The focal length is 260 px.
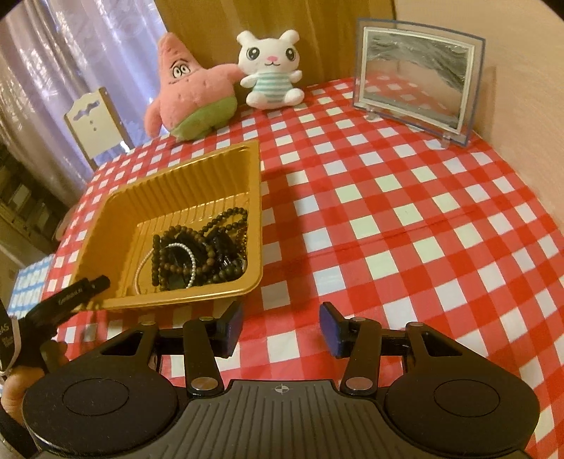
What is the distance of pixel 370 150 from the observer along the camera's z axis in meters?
0.348

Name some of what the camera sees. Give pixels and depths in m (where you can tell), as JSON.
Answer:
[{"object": "pearl strand", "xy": [193, 269]}, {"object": "gold plastic tray", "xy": [197, 166], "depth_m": 0.328}, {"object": "pink star plush", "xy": [190, 95], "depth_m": 0.411}, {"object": "white bunny plush", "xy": [269, 71], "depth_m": 0.423}]

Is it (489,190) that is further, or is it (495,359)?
(489,190)

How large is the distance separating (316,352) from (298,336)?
0.023 meters

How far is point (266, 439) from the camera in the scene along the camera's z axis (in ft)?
0.132

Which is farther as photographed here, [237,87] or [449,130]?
[237,87]

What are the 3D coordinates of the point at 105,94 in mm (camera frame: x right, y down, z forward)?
(-952, -812, 1026)

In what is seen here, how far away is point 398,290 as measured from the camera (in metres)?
0.224

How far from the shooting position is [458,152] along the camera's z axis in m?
0.303

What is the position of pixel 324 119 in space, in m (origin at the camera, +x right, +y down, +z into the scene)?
(0.076, -0.221, 0.428)

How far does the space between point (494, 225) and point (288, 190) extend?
262 millimetres

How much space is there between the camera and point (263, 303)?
0.829ft

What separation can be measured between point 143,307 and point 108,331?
0.067 metres

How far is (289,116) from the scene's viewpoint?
1.519 feet

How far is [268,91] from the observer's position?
0.443 meters

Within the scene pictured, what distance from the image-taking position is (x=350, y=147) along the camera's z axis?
362 millimetres

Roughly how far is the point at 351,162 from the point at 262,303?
0.732ft
